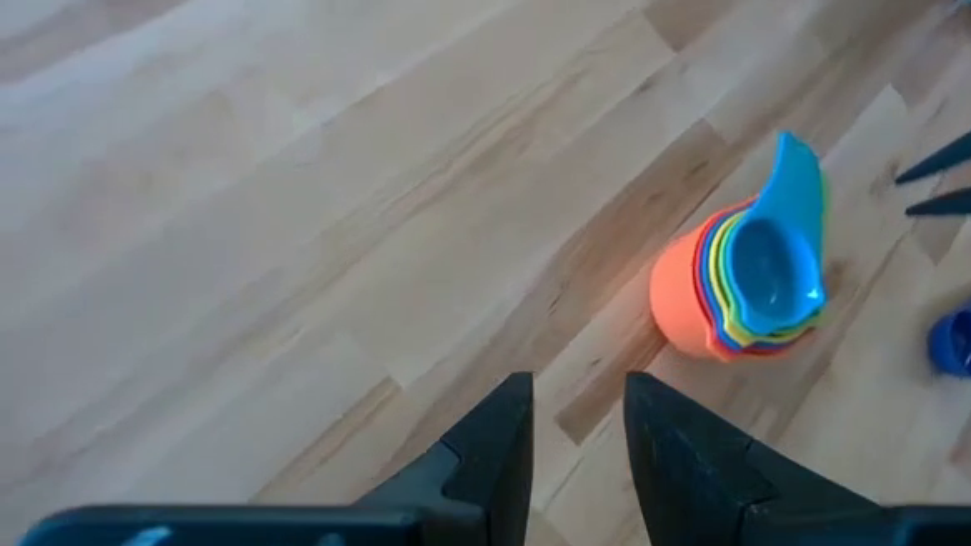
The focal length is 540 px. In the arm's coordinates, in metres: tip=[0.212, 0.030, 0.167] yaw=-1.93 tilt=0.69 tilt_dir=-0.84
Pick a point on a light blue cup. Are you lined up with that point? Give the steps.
Light blue cup: at (771, 248)
Going straight down, the gripper lands at: (432, 425)
Offset right in the picture ≈ 0.175 m
Offset up in the picture ≈ 0.095 m
Picture right, in the arm's axes = (cos(yaw), sin(yaw)) = (cos(-1.93), sin(-1.93)) = (-0.352, -0.936)
Picture up, in the arm's axes = (-sin(yaw), cos(yaw)) = (0.936, -0.352)
Move = offset right × picture right + offset up × picture up = 0.175 × (-0.352, -0.936) + 0.095 × (0.936, -0.352) = (0.027, -0.197) m
Goal = tip + move = (0.212, 0.030) + (0.027, -0.197) = (0.239, -0.167) m
Distance to move = √(0.027² + (-0.197)²) = 0.199 m
Lined up (within 0.02 m)? 0.199 ≥ 0.02, so no
